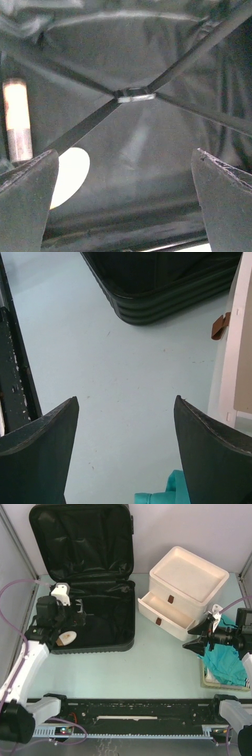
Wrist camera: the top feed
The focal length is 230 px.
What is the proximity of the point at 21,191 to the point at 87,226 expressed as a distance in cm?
22.8

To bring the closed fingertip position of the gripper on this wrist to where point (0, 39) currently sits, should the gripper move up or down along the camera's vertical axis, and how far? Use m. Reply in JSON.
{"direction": "up", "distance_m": 0.127}

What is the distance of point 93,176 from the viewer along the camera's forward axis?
0.33 metres

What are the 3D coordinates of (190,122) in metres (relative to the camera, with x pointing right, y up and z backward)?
(0.103, 0.006, -0.359)

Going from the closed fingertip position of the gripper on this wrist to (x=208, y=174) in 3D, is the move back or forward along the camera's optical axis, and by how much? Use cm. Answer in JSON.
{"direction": "back", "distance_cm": 3.3}

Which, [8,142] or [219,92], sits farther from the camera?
[219,92]

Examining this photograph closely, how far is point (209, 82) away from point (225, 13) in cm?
11.3

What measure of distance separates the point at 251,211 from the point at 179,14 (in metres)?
0.39

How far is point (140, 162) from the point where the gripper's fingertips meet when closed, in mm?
198

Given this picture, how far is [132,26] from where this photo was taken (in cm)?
38.5

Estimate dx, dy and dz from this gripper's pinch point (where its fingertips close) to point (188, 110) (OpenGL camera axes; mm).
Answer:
(78, 38, -131)

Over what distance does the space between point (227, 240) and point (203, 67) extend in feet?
1.09

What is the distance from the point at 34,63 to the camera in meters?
0.27

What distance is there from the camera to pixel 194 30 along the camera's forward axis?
391 mm

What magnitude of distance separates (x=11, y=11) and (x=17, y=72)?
0.281 ft

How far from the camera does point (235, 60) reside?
0.38 meters

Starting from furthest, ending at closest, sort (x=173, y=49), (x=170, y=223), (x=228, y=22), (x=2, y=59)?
(x=173, y=49), (x=2, y=59), (x=228, y=22), (x=170, y=223)

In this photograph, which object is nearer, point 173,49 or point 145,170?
point 145,170

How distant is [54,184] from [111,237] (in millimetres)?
152

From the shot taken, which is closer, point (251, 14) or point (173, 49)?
point (251, 14)

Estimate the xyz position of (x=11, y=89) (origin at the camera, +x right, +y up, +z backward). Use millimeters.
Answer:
(-165, 52, -324)

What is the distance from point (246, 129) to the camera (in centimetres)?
27.7

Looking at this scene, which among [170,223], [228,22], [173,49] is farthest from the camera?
[173,49]

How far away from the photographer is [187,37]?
389 mm

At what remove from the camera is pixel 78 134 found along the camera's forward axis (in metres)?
0.26

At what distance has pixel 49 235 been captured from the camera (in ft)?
0.96

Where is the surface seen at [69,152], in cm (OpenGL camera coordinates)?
(-8.2, -3.8, -32.7)
